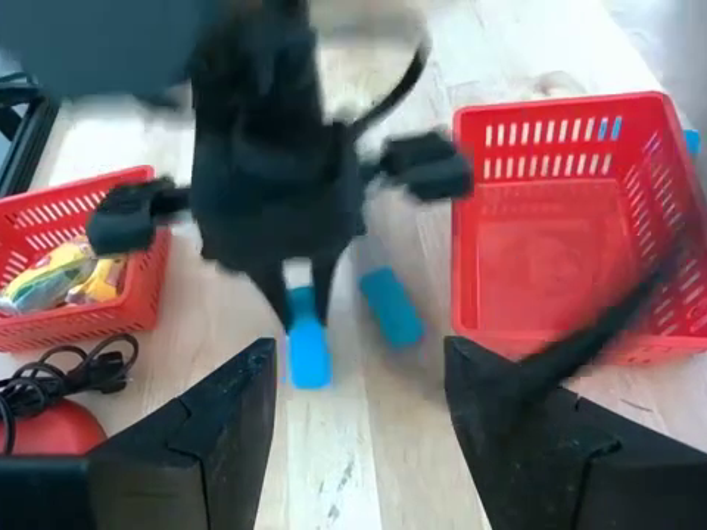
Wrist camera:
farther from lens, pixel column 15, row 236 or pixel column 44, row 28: pixel column 15, row 236
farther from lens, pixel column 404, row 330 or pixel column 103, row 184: pixel column 103, row 184
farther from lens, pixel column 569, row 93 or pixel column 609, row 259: pixel column 569, row 93
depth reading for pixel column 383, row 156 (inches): 8.8
